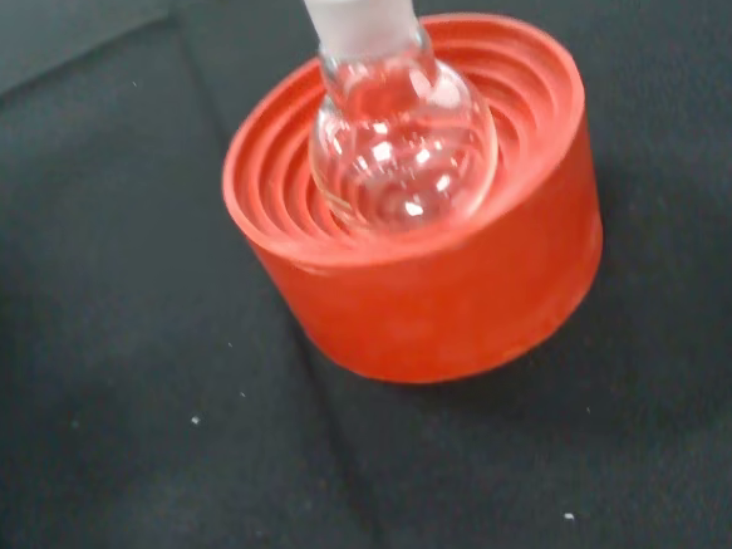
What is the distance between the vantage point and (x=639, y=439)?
173 millimetres

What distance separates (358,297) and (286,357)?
0.172 feet

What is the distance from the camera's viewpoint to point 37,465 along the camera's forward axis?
22.4cm

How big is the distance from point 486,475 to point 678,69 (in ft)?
0.50

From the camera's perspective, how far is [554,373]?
190mm

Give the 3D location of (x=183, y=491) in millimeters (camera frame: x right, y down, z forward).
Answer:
(-47, 57, 202)

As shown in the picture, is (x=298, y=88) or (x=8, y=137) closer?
(x=298, y=88)

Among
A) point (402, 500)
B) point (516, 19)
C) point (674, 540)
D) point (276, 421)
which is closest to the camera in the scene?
point (674, 540)

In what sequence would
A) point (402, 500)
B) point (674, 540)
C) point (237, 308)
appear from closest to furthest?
point (674, 540)
point (402, 500)
point (237, 308)

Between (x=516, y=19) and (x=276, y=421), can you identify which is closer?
(x=276, y=421)

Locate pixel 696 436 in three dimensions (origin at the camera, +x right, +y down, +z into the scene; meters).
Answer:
(0.073, 0.036, 0.170)

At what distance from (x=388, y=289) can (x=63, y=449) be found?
11.6 cm

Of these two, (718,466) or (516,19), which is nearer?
(718,466)

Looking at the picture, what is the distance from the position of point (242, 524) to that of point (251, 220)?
0.246 feet

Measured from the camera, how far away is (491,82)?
0.690 feet

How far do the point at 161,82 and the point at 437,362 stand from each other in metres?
0.22

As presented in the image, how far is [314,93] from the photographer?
22.1cm

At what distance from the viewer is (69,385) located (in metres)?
0.24

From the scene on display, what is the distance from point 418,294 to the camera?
0.569 ft

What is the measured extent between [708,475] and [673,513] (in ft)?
0.04

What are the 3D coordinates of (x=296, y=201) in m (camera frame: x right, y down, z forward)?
(-0.019, -0.020, 0.205)

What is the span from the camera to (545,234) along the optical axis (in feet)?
0.58

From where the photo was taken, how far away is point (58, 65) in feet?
1.30
